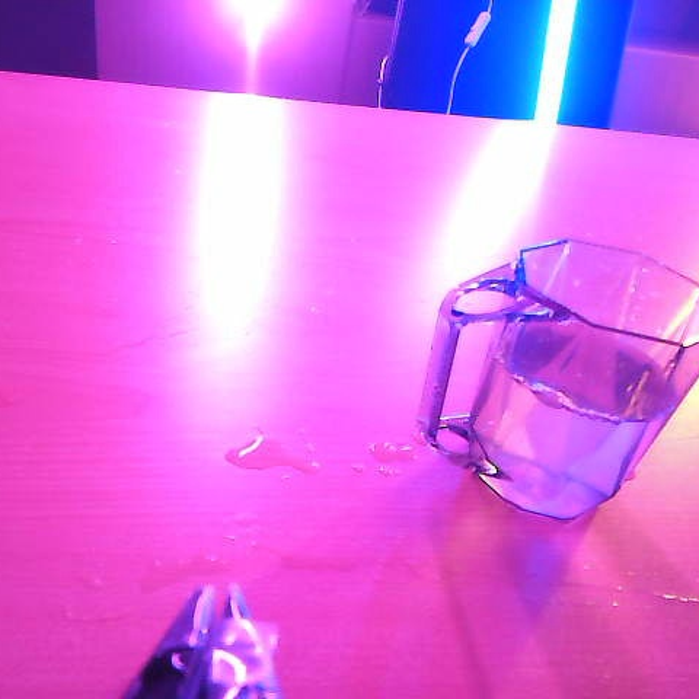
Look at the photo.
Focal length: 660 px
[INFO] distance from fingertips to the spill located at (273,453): 21.5 centimeters
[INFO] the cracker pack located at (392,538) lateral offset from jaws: can't see any cracker pack
